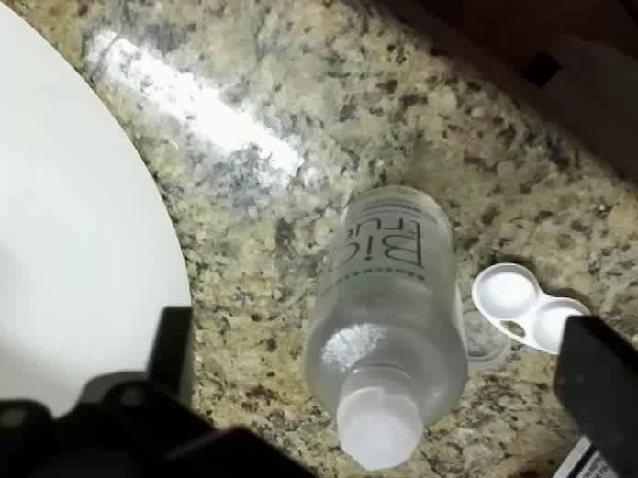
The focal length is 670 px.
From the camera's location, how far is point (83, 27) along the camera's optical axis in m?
0.33

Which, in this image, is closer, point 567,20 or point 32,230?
point 32,230

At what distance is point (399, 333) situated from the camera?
0.795 ft

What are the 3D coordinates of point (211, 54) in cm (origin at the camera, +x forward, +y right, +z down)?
(32.9, -5.3, -9.0)

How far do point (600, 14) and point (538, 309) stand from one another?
34.71 inches

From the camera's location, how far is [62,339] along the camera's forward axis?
427 mm

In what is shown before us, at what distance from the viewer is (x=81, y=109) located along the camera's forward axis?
0.35 metres

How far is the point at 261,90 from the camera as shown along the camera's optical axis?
333 mm

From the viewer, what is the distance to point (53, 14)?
0.33 metres

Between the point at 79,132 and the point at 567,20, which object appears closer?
the point at 79,132

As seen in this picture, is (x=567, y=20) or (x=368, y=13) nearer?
(x=368, y=13)

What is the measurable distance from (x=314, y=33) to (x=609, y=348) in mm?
220

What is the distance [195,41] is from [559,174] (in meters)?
0.19

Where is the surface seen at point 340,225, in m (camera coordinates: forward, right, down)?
(0.340, 0.010, -0.007)

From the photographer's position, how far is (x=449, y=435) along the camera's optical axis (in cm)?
39.7

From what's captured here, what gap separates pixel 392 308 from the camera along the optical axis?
25.0 centimetres

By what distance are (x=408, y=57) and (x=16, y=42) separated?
19.9cm

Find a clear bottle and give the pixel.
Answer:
(391, 318)
